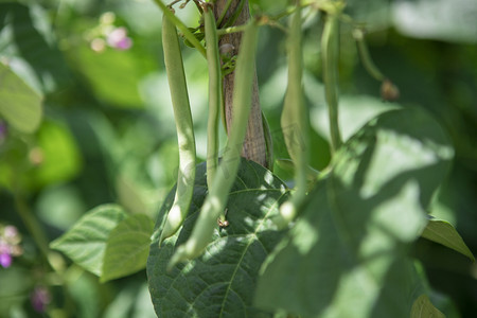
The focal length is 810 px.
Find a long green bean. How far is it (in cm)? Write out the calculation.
Pixel: (230, 153)
Edge pixels: (196, 257), (255, 23)
Size in pixels = √((255 - 196)² + (257 - 23)²) = 241 px
Real size ≈ 11.4 cm
Distance = focal length × real size / size in pixels = 810 × 11.4 / 241 = 38.3 cm
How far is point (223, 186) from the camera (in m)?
0.384
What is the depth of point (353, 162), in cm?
38.9
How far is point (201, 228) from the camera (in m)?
0.374
